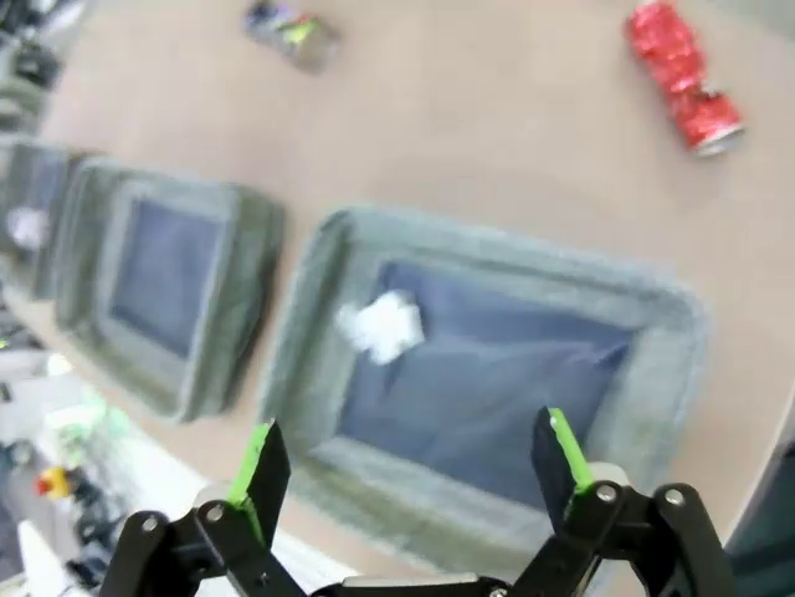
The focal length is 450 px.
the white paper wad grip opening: 5.2 cm
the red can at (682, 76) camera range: 25.3 cm
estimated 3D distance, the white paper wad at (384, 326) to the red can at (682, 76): 30.0 cm
